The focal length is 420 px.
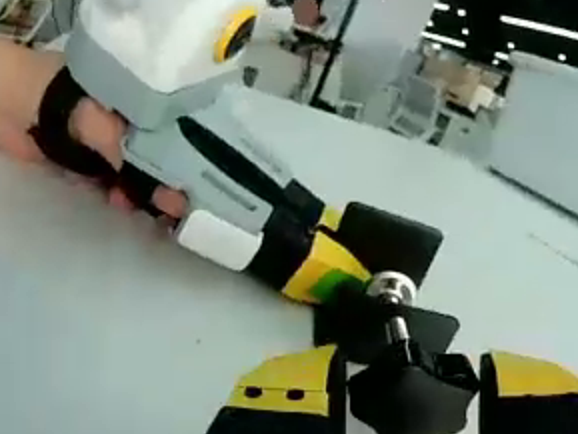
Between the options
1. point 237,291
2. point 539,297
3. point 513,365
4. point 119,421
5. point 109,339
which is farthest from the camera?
point 539,297

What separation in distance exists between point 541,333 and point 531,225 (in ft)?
1.076

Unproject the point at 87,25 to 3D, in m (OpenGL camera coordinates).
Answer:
(-0.077, 0.061, -0.127)

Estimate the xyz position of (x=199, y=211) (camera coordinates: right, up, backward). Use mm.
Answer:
(-33, 1, -154)

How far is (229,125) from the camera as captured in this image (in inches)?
7.99

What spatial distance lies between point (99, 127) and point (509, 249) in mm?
374

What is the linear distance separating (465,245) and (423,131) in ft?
9.687

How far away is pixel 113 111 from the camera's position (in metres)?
0.147

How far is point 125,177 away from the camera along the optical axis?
0.512 feet

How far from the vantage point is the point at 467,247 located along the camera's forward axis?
347 mm

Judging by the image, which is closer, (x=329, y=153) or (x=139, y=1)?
(x=139, y=1)

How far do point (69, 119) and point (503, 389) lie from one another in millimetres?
167

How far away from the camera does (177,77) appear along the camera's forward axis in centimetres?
13.7

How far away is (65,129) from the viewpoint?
152 millimetres

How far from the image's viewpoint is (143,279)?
174 millimetres

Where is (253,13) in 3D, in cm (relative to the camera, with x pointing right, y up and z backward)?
(-1.8, 7.7, -15.1)

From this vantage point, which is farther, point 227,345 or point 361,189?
point 361,189

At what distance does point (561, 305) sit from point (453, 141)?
2.836m

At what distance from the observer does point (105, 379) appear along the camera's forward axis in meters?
0.121

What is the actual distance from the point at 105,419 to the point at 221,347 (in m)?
0.058

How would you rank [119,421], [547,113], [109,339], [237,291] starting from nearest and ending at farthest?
[119,421] < [109,339] < [237,291] < [547,113]

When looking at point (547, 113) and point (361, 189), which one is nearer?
point (361, 189)

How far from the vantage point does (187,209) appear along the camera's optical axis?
155mm
